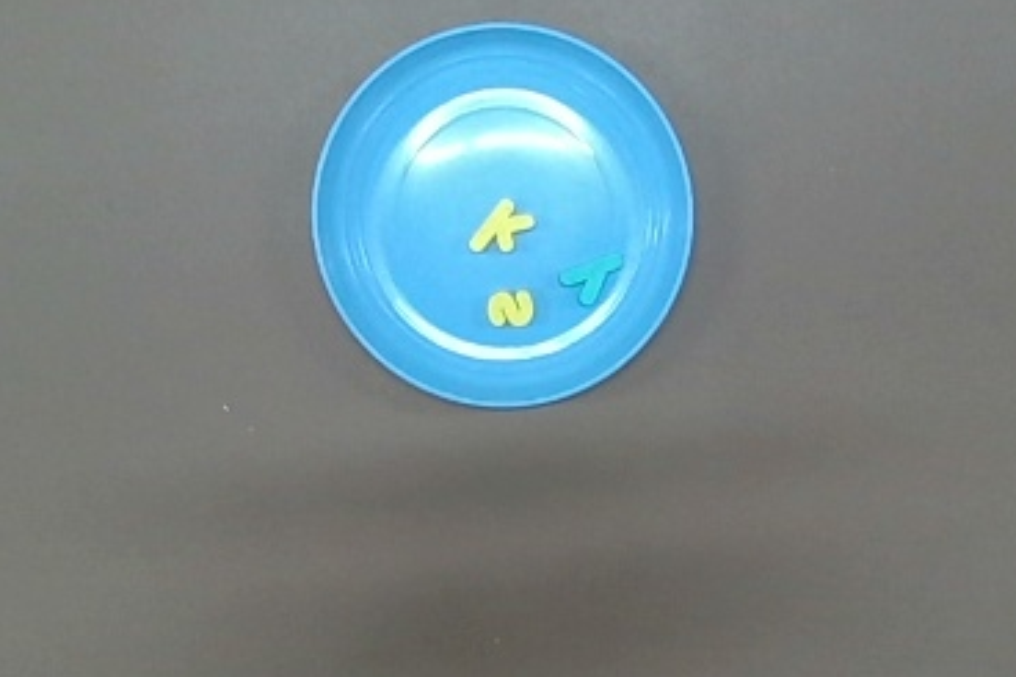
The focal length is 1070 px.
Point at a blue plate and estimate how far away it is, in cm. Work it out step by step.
Position in the image: (501, 192)
Edges: (368, 81), (636, 349)
Span in the image = sqrt((636 - 368)^2 + (349 - 81)^2) = 379 px
Actual span: about 19.6 cm
Depth = focal length * actual span / span in the image = 1070 * 19.6 / 379 = 55.3 cm
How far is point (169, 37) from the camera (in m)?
0.562
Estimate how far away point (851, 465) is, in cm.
60.0
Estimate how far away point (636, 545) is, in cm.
60.5
